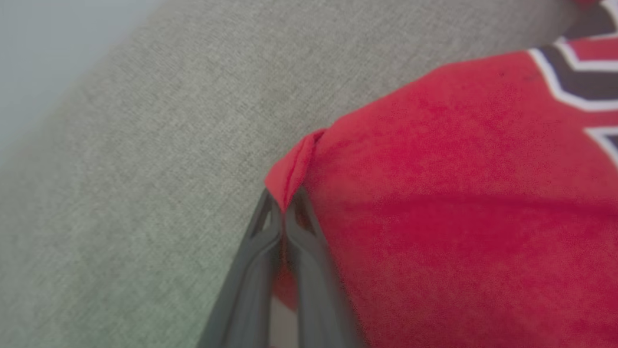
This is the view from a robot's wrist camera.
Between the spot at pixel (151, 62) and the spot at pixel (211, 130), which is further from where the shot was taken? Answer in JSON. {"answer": "spot at pixel (151, 62)"}
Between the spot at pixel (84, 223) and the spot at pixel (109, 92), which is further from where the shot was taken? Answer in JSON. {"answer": "spot at pixel (109, 92)"}
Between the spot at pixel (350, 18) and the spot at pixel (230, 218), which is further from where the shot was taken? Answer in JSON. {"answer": "spot at pixel (350, 18)"}
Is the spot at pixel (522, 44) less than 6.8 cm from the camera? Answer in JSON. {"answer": false}
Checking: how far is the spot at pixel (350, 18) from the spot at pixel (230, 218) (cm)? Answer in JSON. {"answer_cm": 10.8}
